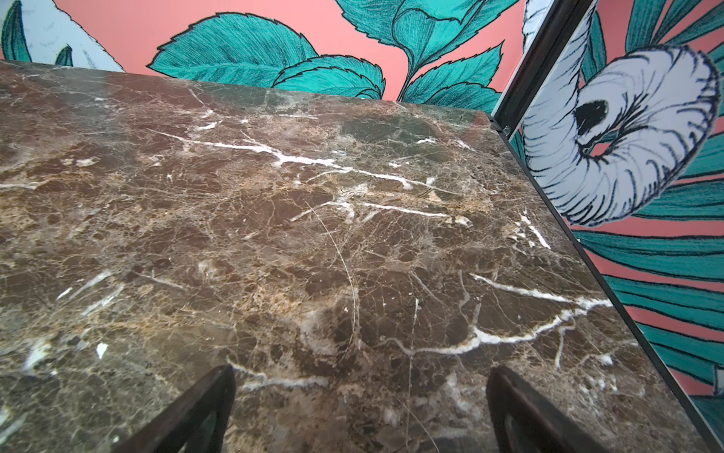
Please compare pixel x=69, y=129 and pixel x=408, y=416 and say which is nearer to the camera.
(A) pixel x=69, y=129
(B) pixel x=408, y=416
B
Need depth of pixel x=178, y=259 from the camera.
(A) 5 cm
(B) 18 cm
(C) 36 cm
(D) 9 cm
B
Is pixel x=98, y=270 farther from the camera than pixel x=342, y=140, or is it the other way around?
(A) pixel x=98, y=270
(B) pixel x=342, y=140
B
